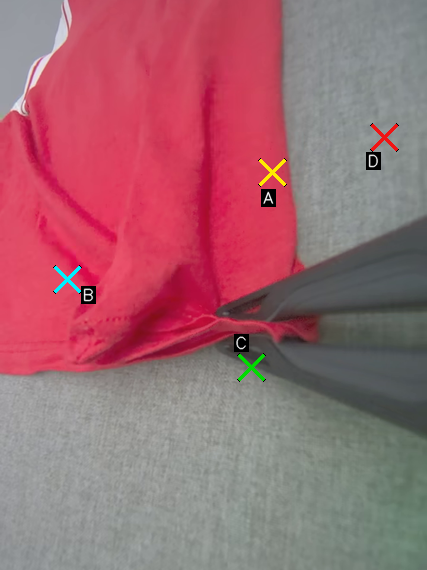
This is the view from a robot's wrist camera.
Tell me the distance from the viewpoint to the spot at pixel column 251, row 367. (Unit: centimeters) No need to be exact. ~9 cm.
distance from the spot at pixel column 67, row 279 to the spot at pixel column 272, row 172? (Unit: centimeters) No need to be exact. ~11 cm.
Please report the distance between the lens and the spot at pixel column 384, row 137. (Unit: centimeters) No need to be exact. ~11 cm.
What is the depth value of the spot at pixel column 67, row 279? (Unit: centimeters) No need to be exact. ~15 cm.
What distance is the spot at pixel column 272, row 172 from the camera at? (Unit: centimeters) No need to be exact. ~12 cm.
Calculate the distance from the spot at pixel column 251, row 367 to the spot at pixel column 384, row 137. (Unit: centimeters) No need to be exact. ~9 cm.
